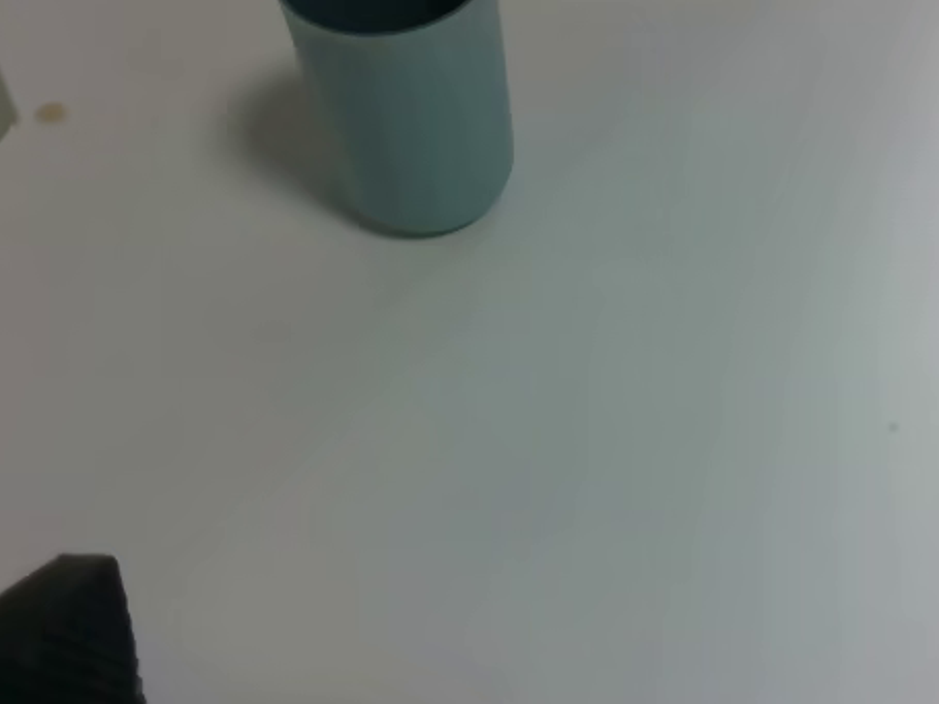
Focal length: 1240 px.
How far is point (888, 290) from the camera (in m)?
0.43
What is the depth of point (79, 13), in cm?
53.9
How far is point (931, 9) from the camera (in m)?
0.53
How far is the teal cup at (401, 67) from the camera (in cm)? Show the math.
Real size ≈ 6.4 cm
Edges: (313, 97), (499, 35)
Size in the image = √((499 - 313)² + (97 - 35)²) = 196 px
Distance from the camera = focal length × real size / size in the image = 1240 × 6.4 / 196 = 40.5 cm
